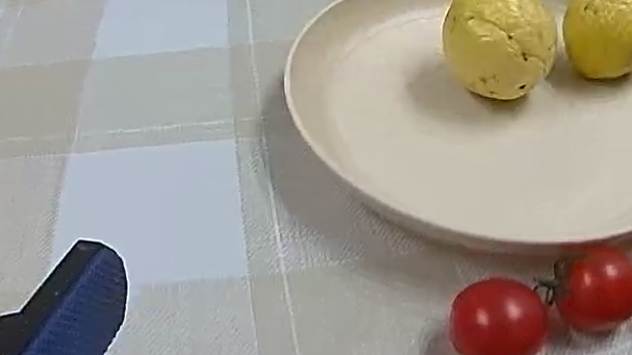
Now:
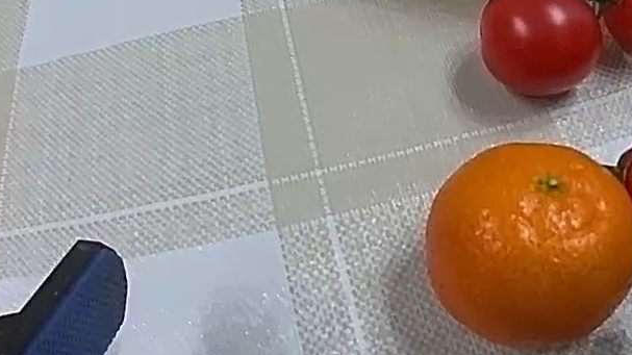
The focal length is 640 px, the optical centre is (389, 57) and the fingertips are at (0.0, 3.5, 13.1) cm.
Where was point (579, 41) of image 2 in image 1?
[530, 330]
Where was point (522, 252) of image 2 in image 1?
out of view
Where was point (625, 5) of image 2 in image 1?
[573, 298]
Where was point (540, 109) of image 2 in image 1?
out of view
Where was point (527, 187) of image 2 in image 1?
out of view
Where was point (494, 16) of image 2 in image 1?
[461, 307]
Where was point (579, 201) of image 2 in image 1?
out of view
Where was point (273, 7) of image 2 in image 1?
[275, 271]
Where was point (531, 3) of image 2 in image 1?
[493, 299]
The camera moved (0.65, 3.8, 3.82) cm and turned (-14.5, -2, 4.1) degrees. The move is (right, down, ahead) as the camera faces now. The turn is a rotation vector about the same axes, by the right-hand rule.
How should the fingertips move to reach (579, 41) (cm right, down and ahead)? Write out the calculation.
In image 1: (530, 330)
Lens distortion: too large to triangulate
Depth by eye ~ 15.6 cm
Right of the camera ~ 4.8 cm
Down from the camera ~ -0.4 cm
Offset = (right, down, depth) - fingertips = (4.8, -0.4, 15.6) - (0.0, 3.5, 13.1) = (4.8, -3.9, 2.5) cm
Is that point where the fingertips would close? no
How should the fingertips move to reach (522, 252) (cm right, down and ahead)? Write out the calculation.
In image 1: out of view, so can't triangulate
Depth by eye ~ 10.7 cm
Right of the camera ~ 2.3 cm
Down from the camera ~ 3.4 cm
Offset = (right, down, depth) - fingertips = (2.3, 3.4, 10.7) - (0.0, 3.5, 13.1) = (2.3, -0.1, -2.4) cm
Is that point where the fingertips would close? maybe
